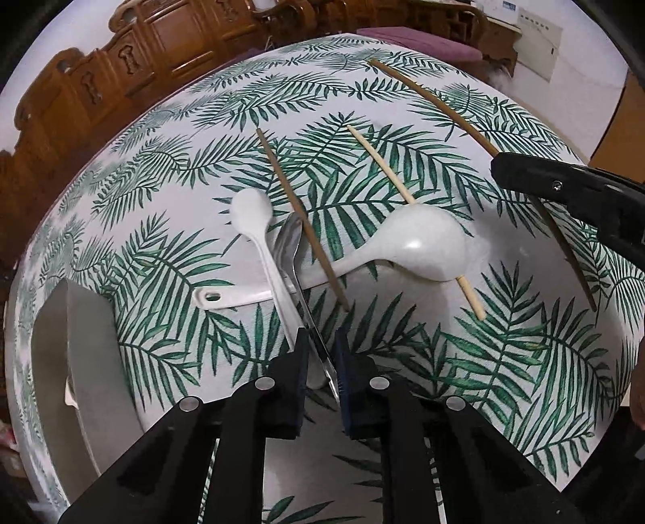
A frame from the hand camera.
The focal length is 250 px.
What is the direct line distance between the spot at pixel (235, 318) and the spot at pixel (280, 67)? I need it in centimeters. 42.1 cm.
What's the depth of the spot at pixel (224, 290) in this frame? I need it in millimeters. 149 mm.
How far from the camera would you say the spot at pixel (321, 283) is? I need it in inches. 5.7 in.
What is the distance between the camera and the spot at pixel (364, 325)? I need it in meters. 0.132 m.
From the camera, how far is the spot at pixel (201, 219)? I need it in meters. 0.183 m.
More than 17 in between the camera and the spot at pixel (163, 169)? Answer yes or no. No.
